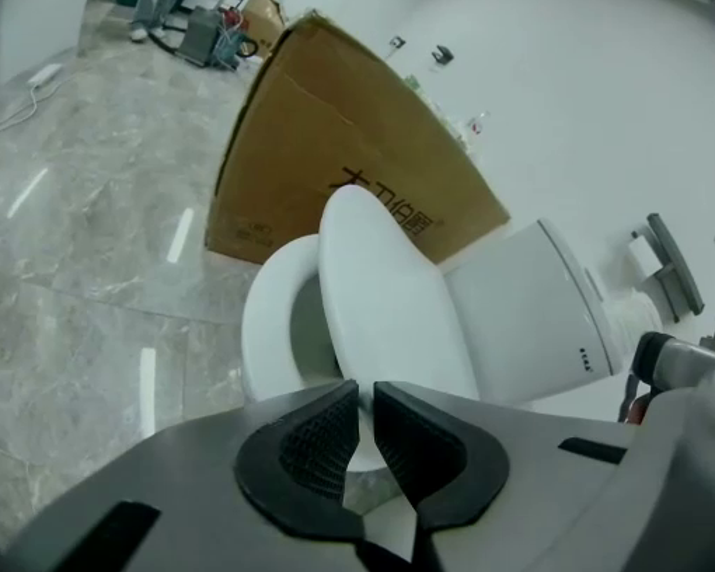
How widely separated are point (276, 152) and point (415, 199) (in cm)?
36.0

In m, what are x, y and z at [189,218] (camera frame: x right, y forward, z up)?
(-0.535, 0.554, 0.212)

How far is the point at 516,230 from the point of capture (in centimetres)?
62.9

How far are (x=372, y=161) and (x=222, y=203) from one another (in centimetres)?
36.5

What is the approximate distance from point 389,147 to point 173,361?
2.247 ft

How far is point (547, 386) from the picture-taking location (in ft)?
0.97

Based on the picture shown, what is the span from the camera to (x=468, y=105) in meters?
0.82

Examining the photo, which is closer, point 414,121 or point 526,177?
point 414,121

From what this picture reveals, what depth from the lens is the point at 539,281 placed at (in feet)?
1.16

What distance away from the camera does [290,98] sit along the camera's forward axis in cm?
27.5

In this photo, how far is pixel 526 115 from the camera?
23.12 inches

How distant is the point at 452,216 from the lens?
23.74 inches

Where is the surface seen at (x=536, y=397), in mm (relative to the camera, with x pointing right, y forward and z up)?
(338, 305, -217)

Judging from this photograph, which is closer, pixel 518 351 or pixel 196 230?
pixel 518 351

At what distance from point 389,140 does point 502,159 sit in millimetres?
656

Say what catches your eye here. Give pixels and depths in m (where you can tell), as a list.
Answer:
- cistern [539,316]: 0.342 m
- toilet lid [384,302]
- seat [269,330]: 0.198 m

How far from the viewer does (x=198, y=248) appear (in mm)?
542

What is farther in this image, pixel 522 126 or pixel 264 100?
pixel 522 126
